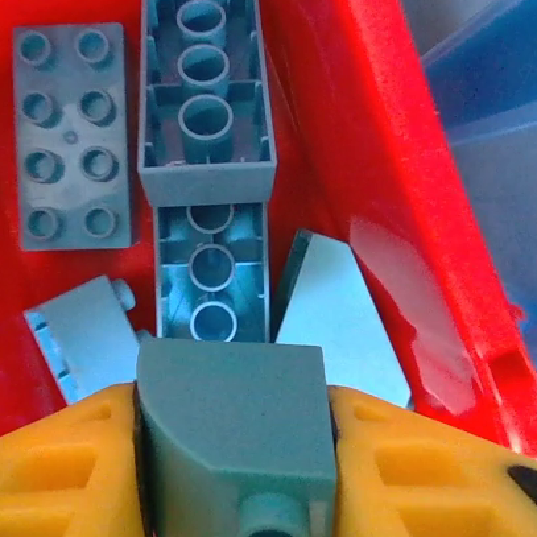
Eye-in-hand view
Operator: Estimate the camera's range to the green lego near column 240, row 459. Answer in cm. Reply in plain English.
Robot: The green lego near column 240, row 459 sits 6.5 cm from the camera.
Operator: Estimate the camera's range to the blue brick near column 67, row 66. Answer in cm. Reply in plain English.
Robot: The blue brick near column 67, row 66 sits 14.4 cm from the camera.
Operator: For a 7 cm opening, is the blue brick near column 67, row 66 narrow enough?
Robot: yes
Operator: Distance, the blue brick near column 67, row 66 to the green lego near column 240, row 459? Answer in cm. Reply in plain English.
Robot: As the crow flies, the blue brick near column 67, row 66 to the green lego near column 240, row 459 is 11.8 cm.
